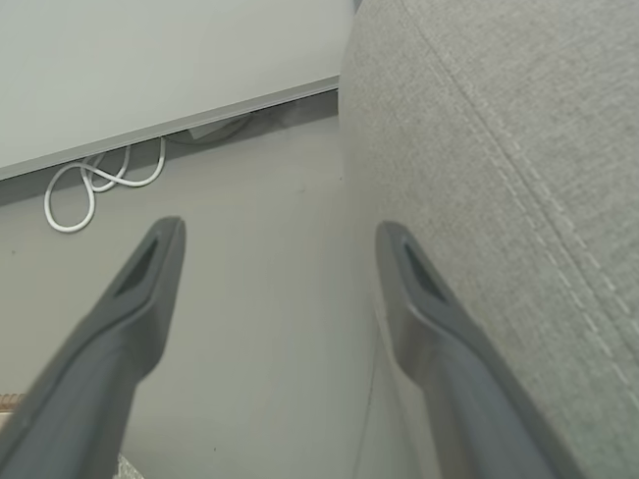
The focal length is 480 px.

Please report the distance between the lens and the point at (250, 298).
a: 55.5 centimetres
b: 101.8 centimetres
a
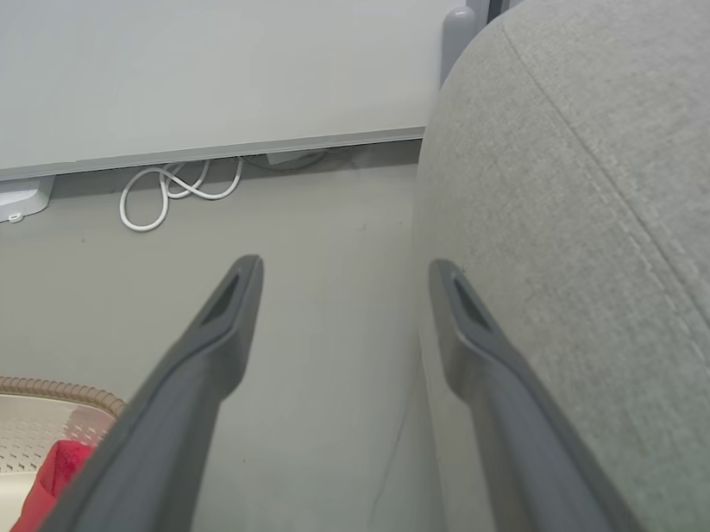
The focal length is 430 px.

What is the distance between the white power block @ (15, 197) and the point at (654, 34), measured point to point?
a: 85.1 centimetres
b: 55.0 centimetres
a
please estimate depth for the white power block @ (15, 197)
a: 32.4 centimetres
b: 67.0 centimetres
b
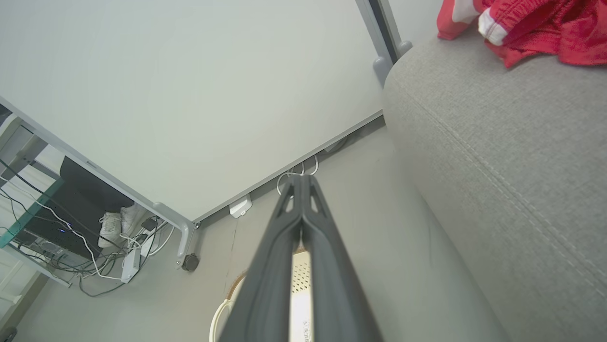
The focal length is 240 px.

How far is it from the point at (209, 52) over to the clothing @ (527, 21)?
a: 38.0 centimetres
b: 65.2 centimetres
b
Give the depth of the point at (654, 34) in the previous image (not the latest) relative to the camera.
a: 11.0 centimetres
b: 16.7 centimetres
b
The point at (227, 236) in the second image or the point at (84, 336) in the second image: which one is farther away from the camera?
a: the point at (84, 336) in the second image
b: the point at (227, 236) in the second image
b
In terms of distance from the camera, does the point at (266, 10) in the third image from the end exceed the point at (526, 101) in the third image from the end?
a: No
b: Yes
b
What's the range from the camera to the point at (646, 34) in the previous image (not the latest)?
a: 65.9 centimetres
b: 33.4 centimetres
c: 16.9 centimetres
c
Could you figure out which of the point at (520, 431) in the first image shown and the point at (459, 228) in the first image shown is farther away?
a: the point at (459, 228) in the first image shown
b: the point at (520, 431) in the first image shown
a
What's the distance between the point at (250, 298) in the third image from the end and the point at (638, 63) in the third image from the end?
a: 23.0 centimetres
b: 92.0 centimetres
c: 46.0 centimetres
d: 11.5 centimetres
c
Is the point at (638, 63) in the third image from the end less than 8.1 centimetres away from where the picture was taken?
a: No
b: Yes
a
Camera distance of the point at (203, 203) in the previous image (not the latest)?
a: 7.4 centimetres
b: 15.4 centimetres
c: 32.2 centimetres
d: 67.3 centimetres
d
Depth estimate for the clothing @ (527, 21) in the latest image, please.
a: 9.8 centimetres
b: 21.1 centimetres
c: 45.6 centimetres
b
